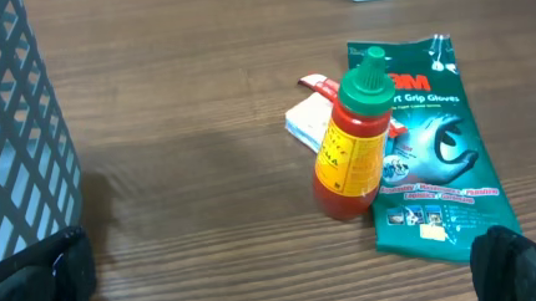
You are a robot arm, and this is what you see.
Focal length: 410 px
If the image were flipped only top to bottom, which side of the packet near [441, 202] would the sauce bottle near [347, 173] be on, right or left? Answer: left
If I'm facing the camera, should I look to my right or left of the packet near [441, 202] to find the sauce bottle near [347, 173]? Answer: right
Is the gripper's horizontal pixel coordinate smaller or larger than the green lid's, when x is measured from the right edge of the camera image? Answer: larger
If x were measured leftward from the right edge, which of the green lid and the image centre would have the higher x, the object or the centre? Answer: the centre
